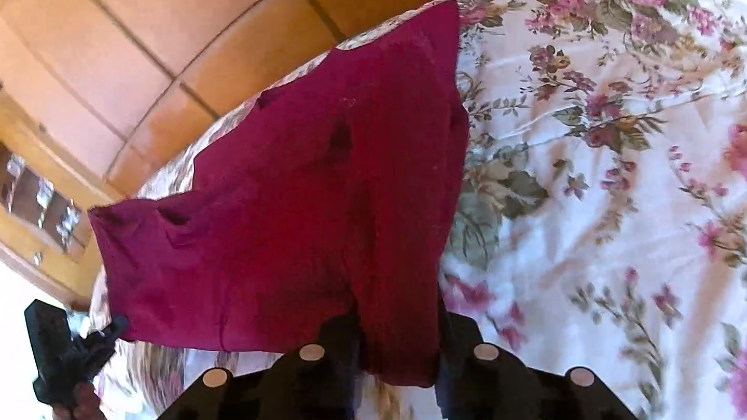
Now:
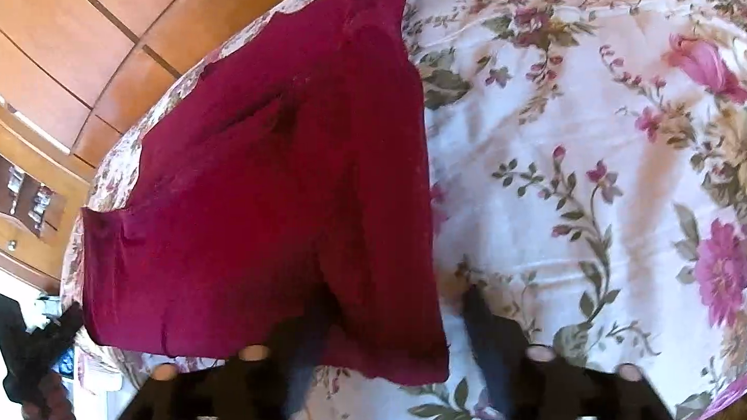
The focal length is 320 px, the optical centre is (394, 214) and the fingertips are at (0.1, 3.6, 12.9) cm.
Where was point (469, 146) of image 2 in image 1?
[547, 265]
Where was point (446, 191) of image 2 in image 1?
[525, 312]
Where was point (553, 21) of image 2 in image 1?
[623, 114]
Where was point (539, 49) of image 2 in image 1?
[612, 150]
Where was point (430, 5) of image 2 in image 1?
[495, 83]
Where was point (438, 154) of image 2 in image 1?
[518, 272]
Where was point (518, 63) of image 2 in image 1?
[593, 168]
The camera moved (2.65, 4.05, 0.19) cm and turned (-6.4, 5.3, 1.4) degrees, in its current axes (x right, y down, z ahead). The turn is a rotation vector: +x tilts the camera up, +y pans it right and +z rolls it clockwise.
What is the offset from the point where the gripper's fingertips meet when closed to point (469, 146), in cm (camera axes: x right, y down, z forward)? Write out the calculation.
Match in image 1: (547, 265)
Lens distortion: too large to triangulate
Depth ≈ 15.0 cm
Right of the camera = (x − centre x) × depth ÷ focal length = (469 − 394) × 15.0 ÷ 320 = 3.5 cm
Down from the camera = (y − centre y) × depth ÷ focal length = (146 − 214) × 15.0 ÷ 320 = -3.2 cm
From the fingertips = (right, down, depth) − fingertips = (3.5, -3.2, 15.0) − (0.1, 3.6, 12.9) = (3.4, -6.8, 2.1) cm
Between the fingers? no
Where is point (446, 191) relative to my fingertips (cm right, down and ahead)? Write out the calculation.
Match in image 1: (525, 312)
Lens distortion: too large to triangulate
Depth ≈ 14.5 cm
Right of the camera = (x − centre x) × depth ÷ focal length = (446 − 394) × 14.5 ÷ 320 = 2.4 cm
Down from the camera = (y − centre y) × depth ÷ focal length = (191 − 214) × 14.5 ÷ 320 = -1.0 cm
From the fingertips = (right, down, depth) − fingertips = (2.4, -1.0, 14.5) − (0.1, 3.6, 12.9) = (2.3, -4.6, 1.6) cm
Between the fingers? no
